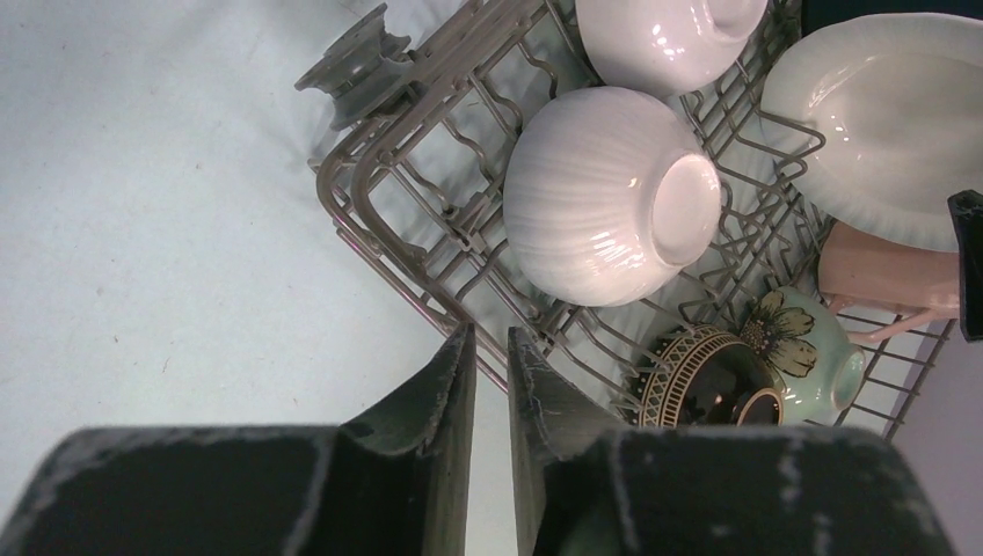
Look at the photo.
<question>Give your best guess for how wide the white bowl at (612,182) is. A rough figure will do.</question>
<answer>Best guess: 10 centimeters.</answer>
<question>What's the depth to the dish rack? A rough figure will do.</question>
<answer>Maybe 24 centimeters.</answer>
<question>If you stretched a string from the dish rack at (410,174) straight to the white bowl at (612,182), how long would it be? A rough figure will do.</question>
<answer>9 centimeters or so.</answer>
